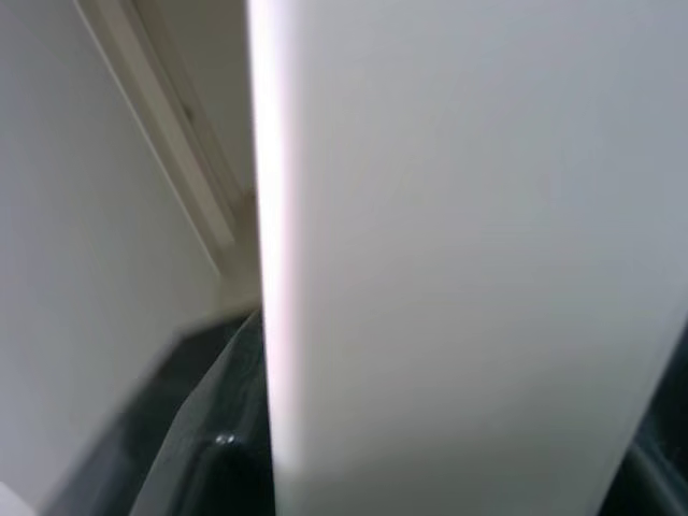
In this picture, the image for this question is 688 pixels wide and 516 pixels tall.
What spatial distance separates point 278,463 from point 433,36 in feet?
0.18

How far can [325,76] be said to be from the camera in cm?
4.4

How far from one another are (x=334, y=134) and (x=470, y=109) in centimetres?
1.4

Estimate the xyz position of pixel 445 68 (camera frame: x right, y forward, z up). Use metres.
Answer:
(0.010, 0.044, 0.019)

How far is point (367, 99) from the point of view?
0.05 meters

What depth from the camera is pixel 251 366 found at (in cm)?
6.4

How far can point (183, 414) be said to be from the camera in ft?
0.20

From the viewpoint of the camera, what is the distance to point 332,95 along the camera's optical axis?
45 mm

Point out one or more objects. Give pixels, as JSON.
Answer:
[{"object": "broad white panel", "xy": [462, 246]}]

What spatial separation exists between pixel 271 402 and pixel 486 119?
0.140 ft

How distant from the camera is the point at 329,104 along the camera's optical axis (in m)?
0.04

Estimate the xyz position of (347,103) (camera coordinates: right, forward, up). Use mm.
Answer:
(0, 46, 16)

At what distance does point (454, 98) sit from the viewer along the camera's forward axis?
45mm

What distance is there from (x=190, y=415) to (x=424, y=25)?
0.181ft

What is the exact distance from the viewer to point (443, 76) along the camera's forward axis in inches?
1.76
